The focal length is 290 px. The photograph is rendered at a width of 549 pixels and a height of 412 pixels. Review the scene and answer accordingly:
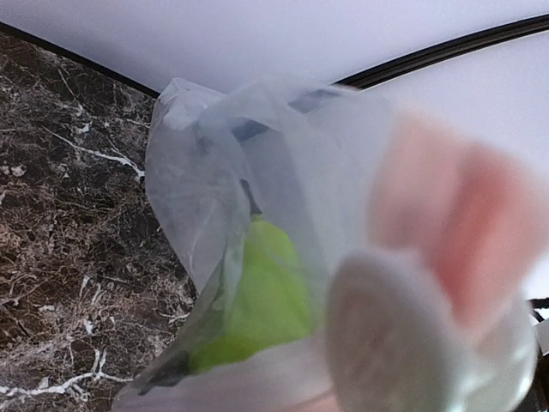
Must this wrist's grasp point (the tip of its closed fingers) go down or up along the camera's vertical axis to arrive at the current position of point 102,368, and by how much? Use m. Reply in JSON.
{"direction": "down", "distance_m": 0.103}

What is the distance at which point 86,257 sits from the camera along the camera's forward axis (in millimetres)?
258

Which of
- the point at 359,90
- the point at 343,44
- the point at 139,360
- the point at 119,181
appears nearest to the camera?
the point at 139,360

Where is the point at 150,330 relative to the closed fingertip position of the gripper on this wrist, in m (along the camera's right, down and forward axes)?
(-0.136, 0.086, 0.207)

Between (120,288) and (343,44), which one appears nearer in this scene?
(120,288)

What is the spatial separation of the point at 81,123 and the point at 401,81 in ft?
2.019

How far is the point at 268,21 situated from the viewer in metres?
0.386

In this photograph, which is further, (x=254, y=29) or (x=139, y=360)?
(x=254, y=29)

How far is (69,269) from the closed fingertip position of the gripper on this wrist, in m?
0.240

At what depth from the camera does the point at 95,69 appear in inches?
12.97

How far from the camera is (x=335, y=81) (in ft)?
1.951

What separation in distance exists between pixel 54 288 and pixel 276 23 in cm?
45.3

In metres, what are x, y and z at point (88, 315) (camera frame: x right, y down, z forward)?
(-0.174, 0.105, 0.238)

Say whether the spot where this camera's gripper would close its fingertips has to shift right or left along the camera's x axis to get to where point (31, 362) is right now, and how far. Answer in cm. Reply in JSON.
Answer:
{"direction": "left", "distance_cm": 19.9}

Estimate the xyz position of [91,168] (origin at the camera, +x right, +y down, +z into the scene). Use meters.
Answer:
(-0.201, -0.044, 0.294)

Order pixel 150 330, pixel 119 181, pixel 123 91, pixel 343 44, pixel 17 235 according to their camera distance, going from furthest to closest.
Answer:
pixel 343 44 > pixel 123 91 > pixel 119 181 > pixel 150 330 > pixel 17 235

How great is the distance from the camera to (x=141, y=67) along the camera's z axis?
0.398 metres

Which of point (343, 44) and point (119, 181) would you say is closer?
point (119, 181)

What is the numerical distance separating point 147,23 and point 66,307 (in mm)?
357

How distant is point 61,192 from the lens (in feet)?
0.821

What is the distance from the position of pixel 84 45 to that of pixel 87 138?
0.147 meters

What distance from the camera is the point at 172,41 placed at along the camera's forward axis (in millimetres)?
372

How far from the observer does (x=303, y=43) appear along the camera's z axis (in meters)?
0.455

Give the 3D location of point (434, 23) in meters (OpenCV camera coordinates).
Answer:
(0.332, -0.364, 0.440)

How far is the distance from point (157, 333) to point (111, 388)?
9.1 cm

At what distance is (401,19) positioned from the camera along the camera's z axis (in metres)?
0.423

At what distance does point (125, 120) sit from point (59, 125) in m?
0.111
